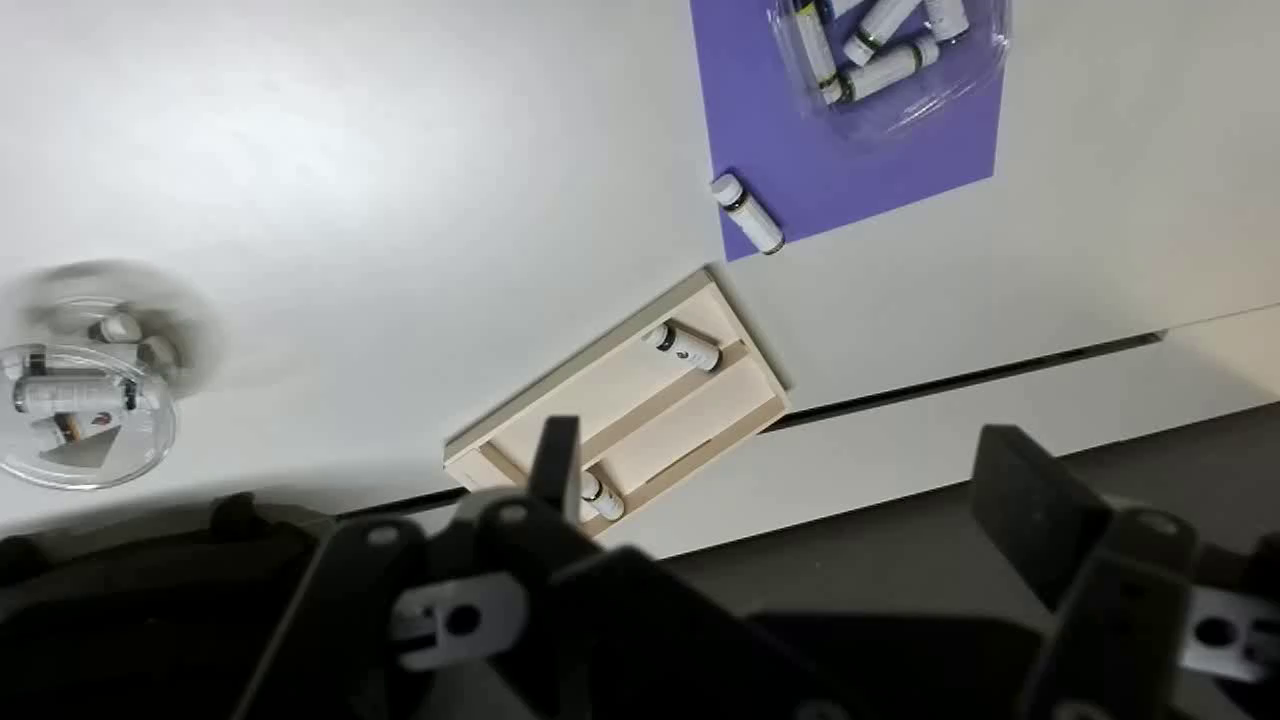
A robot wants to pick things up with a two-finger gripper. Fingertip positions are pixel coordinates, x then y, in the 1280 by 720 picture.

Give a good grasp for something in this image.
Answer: [[725, 229], [764, 192]]

